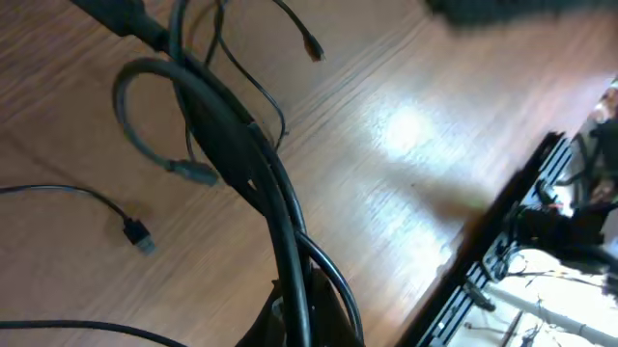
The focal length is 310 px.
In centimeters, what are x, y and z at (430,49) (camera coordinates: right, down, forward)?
(15.8, -16.3, 40.9)

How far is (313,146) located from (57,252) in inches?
9.65

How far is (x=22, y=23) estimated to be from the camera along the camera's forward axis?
0.736 feet

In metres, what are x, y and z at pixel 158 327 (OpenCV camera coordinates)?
(-0.140, 0.143, 0.289)

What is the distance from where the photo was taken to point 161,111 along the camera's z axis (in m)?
0.27

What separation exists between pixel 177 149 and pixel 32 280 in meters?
0.15

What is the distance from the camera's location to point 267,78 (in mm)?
312

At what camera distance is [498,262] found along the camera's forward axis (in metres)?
0.50

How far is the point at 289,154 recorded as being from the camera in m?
0.33

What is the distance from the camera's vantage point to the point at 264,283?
0.34 meters

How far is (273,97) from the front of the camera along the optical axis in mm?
317

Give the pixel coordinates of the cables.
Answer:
[241,153]

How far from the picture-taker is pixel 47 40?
0.23 meters

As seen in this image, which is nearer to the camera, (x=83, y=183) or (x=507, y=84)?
(x=83, y=183)

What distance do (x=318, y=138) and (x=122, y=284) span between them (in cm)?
23.2

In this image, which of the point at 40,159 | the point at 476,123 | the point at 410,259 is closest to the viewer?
the point at 40,159

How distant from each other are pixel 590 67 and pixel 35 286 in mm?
899

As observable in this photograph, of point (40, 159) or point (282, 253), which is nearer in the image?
point (282, 253)
